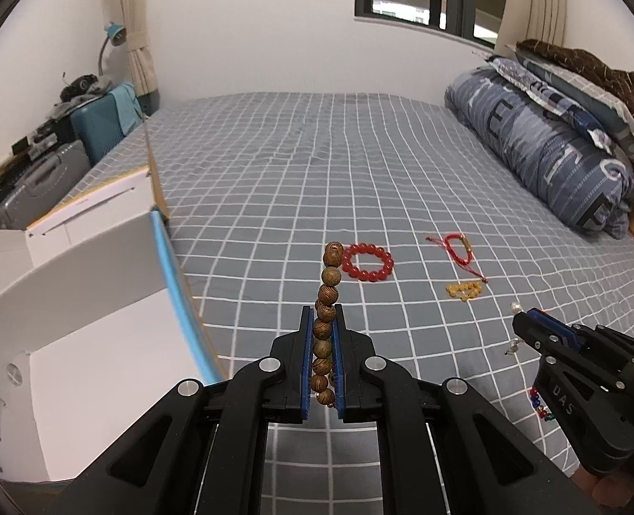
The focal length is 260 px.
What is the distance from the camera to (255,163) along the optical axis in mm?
612

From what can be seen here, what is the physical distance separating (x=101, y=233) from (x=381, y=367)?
11.61 inches

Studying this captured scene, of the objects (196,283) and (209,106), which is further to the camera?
(209,106)

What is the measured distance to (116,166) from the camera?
640mm

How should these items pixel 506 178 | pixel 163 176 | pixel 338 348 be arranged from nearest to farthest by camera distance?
pixel 338 348 → pixel 163 176 → pixel 506 178

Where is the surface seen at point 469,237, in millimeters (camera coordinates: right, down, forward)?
(276, -36, 415)

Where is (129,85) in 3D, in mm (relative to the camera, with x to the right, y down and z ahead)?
(-861, -777, 759)

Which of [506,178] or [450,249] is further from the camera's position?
[506,178]

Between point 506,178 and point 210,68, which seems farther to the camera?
point 210,68

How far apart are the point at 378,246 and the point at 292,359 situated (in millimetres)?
327

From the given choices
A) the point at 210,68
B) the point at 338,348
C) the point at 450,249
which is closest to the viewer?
the point at 338,348

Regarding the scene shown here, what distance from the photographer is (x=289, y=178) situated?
0.554 m

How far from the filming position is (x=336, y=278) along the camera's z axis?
0.346 feet

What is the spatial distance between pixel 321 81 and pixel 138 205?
0.952 metres

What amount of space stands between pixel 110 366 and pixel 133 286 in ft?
0.359

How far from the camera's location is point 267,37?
0.818 meters

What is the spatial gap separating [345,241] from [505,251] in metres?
0.298

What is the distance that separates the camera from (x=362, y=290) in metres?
0.326

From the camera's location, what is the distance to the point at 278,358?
0.080 meters

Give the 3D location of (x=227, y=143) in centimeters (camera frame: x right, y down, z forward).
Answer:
(-27.7, -35.2, 72.1)

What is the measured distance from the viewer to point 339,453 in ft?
0.614

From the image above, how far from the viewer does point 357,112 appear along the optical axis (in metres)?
0.886

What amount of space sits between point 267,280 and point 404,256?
20.0 centimetres
